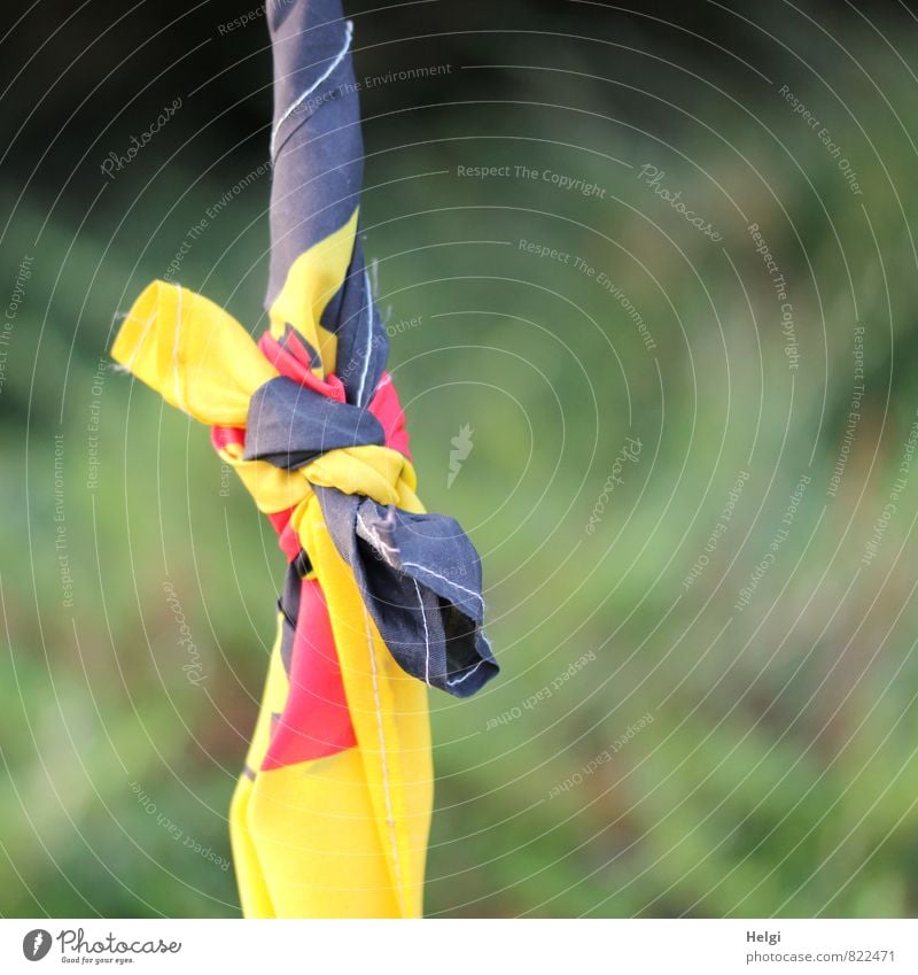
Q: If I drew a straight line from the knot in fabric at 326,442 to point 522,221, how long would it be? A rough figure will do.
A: Roughly 8 in.
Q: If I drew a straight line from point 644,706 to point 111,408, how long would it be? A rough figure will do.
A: Roughly 10 in.
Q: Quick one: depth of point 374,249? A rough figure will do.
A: Roughly 26 in.
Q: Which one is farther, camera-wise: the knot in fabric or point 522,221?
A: Point 522,221.
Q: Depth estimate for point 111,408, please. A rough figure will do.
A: Roughly 26 in.
